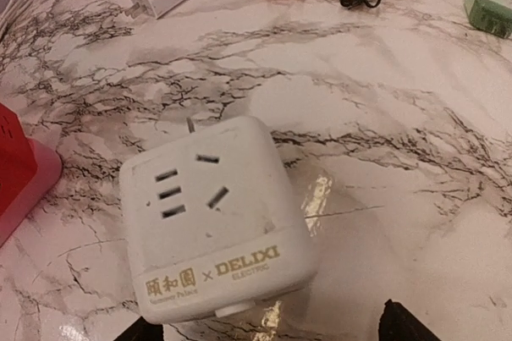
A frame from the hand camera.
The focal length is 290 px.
Would the red cube socket sit on the left once the photo is rotated through 180 degrees?
A. no
B. yes
Answer: A
Measured horizontally, which is nearer the left border of the photo: the red cube socket or the white square socket adapter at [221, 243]?
A. the red cube socket
B. the white square socket adapter
Answer: A
If the robot collected items in top-down order as shown in the photo, which of the red cube socket or the white square socket adapter would be collected later?
A. the red cube socket
B. the white square socket adapter
Answer: B
Would the red cube socket have a bigger row number than the white square socket adapter in an image array where row 0 is the top?
A. yes
B. no
Answer: B
When rendering a z-buffer whose values increase with distance from the camera, which has the larger value, the white square socket adapter or the red cube socket?
A. the white square socket adapter
B. the red cube socket
Answer: B
